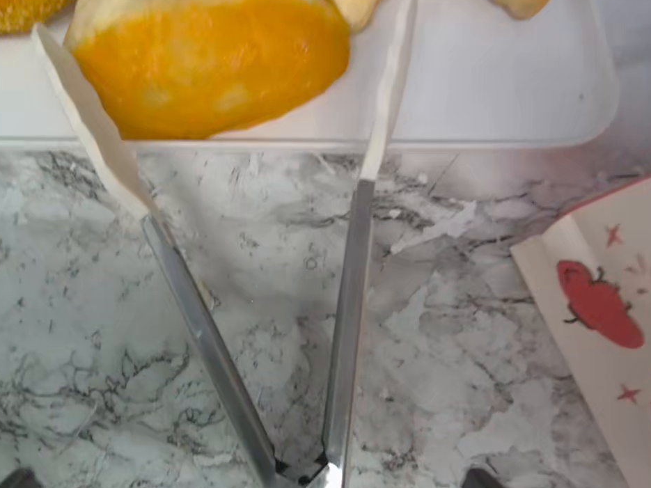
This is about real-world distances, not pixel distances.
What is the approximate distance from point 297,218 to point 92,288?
0.338 feet

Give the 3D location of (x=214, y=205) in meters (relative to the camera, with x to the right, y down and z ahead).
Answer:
(-0.055, -0.018, 0.224)

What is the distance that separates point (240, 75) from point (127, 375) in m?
0.133

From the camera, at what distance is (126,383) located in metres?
0.196

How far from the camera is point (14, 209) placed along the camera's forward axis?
21.1 cm

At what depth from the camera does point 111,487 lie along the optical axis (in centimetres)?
18.3

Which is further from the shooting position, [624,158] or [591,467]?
[624,158]

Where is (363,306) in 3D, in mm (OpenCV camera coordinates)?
(15, 26, 217)

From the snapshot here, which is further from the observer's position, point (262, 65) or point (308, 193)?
point (308, 193)

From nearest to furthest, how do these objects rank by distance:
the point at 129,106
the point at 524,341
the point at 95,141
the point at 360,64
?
the point at 95,141
the point at 129,106
the point at 524,341
the point at 360,64

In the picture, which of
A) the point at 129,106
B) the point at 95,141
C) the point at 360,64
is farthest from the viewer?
the point at 360,64

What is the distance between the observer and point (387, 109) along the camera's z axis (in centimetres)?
23.2

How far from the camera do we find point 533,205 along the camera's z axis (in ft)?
0.801

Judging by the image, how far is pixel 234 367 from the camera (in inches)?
7.50

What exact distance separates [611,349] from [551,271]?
34 millimetres

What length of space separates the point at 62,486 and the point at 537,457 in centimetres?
19.5

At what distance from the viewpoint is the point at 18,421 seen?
7.29 inches

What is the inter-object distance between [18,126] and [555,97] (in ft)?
0.922

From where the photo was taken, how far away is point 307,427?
20.1cm

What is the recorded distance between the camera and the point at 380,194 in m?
0.236

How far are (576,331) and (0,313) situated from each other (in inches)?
9.95

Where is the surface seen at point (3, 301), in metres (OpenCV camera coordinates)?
(-0.153, 0.026, 0.198)

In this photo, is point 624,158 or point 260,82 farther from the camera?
point 624,158
